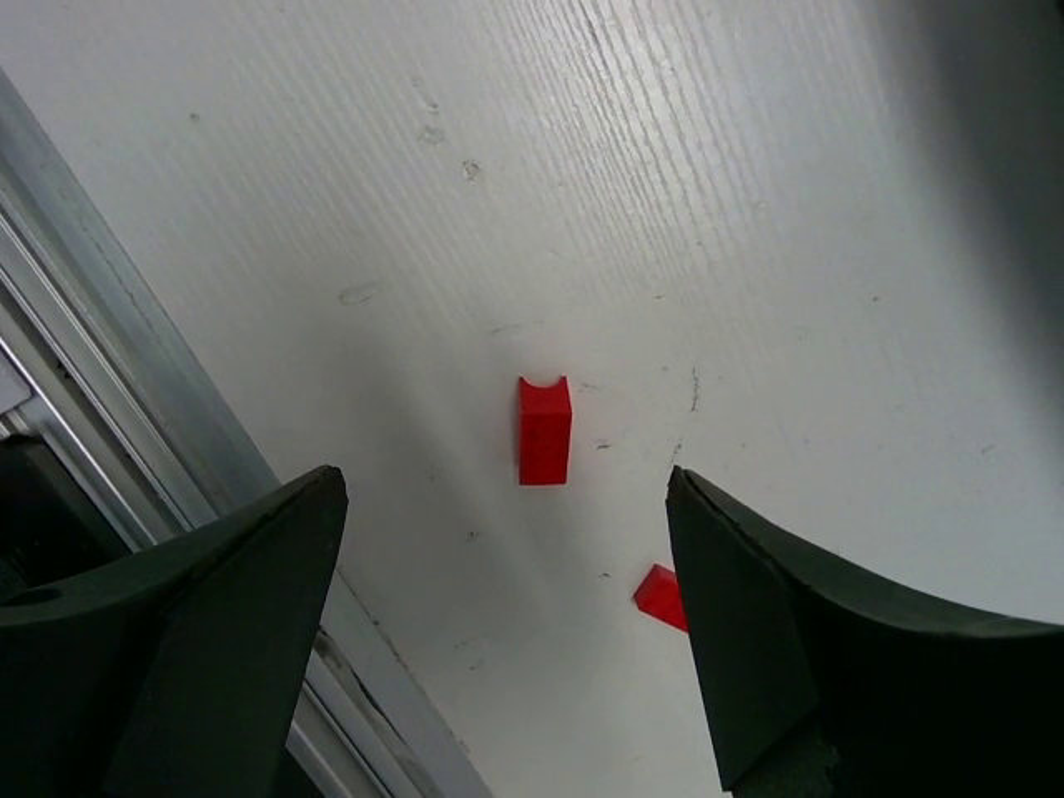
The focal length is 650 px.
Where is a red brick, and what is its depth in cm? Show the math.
Location: (541, 429)
Edge pixels: (546, 386), (546, 484)
Size in pixels = 484 - 386 = 98 px
Actual size ~ 3.3 cm
Depth = focal length * actual size / size in pixels = 650 * 3.3 / 98 = 21.9 cm
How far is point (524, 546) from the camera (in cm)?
23.7
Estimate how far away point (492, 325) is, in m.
0.212
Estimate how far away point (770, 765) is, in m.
0.086
